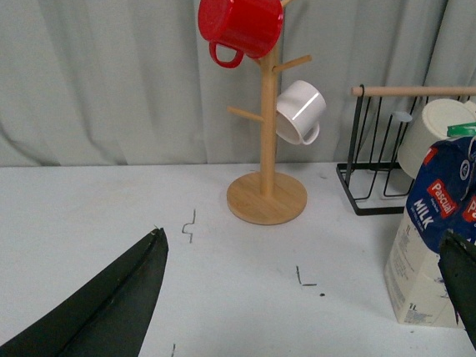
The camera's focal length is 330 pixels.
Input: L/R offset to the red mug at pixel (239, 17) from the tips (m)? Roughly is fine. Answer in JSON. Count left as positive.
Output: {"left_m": 0.04}
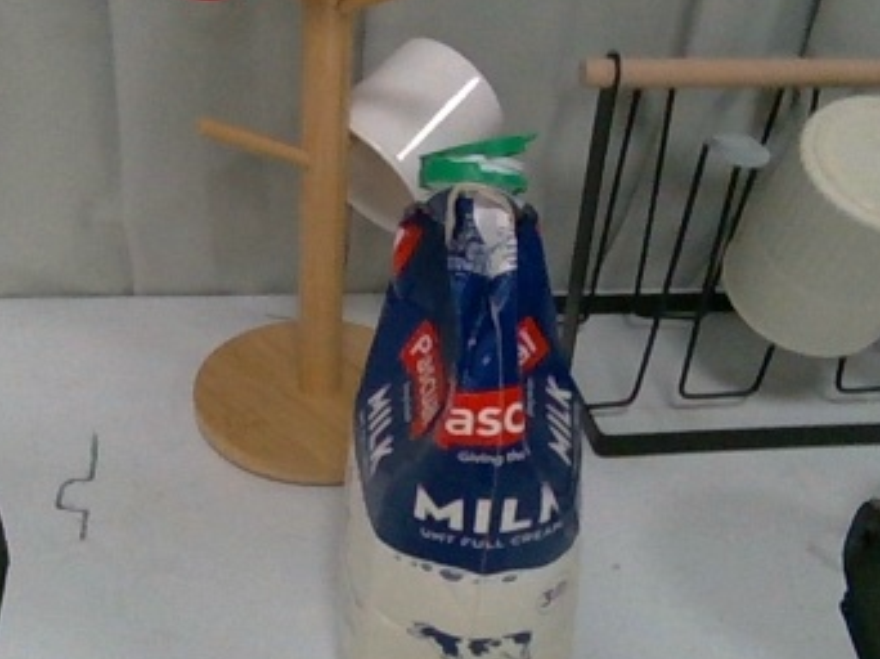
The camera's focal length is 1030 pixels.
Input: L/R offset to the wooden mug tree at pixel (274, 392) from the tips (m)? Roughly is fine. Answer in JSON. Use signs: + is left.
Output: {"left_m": 0.03}
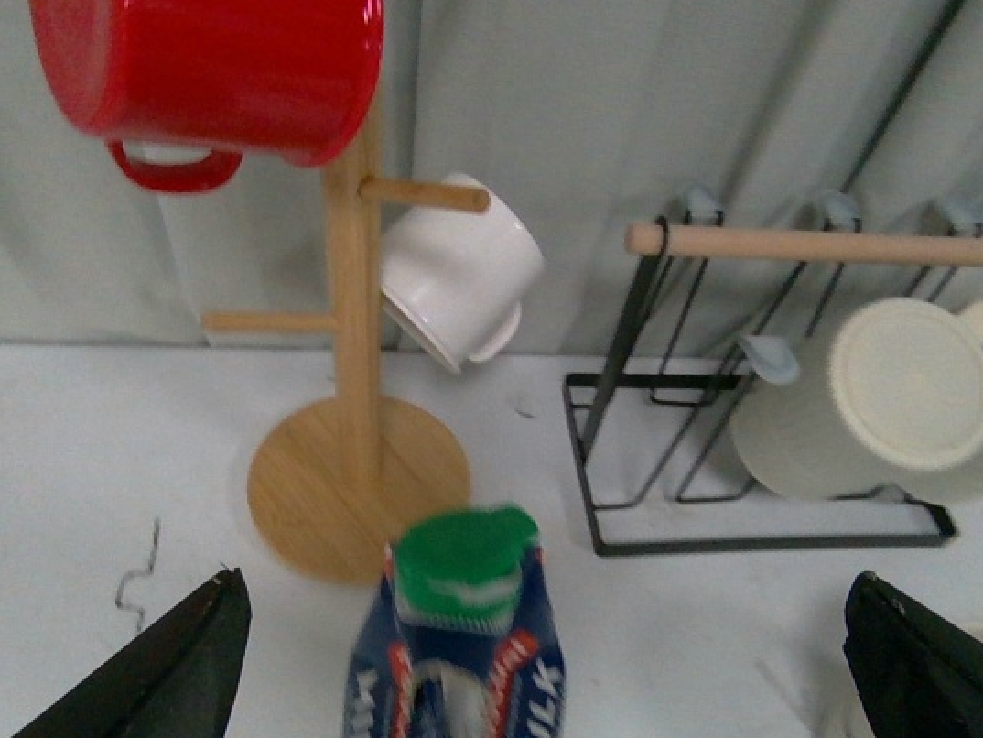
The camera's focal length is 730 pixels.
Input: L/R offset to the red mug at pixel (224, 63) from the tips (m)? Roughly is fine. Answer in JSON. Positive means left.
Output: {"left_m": 0.07}
